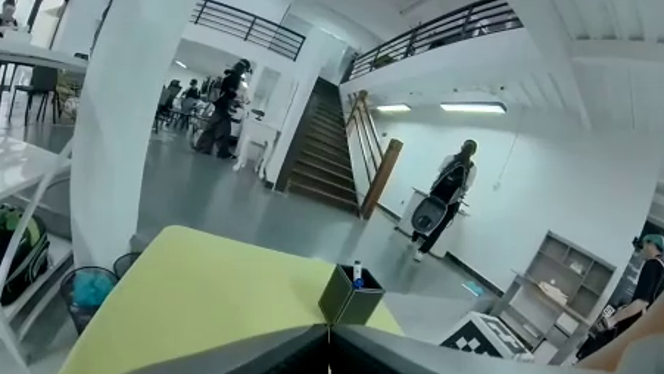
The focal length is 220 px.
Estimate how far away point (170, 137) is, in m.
3.206
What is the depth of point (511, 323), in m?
2.062
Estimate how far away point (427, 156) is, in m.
3.844
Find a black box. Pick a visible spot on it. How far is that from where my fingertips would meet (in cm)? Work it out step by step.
Where the fingertips would meet: pixel (342, 316), depth ≈ 11.0 cm
Black box: pixel (343, 304), depth ≈ 42.0 cm
Forward = object depth - fingertip depth = 42.0 - 11.0 = 31.0 cm
Right of the fingertips ≈ 2.5 cm
Down from the fingertips ≈ 12.4 cm
Total distance = √(forward² + right² + down²) = √(31.0² + 2.5² + 12.4²) = 33.5 cm
